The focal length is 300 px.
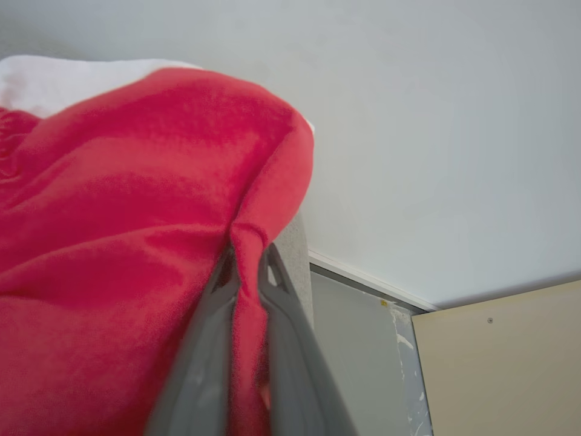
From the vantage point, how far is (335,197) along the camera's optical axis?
45.4 cm

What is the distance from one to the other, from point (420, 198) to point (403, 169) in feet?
0.237

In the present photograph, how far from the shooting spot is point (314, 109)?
1.129 feet

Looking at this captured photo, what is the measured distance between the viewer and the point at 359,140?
377mm

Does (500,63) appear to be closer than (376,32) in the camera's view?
No

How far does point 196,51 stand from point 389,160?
10.37 inches

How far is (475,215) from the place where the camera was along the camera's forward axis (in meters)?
0.497

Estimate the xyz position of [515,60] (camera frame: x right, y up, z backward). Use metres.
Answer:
(0.221, 0.154, -0.313)

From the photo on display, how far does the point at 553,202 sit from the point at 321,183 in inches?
14.19

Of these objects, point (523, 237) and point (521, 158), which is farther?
point (523, 237)

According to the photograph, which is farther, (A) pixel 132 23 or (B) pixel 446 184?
(B) pixel 446 184

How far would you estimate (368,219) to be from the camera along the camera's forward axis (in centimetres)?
49.6

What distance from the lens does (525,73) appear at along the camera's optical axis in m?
0.324

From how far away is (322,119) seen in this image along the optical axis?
0.354 m

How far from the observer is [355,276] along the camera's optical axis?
64.5 cm

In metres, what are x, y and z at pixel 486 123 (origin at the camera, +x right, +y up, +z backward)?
(0.227, 0.110, -0.368)

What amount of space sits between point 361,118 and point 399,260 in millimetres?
334
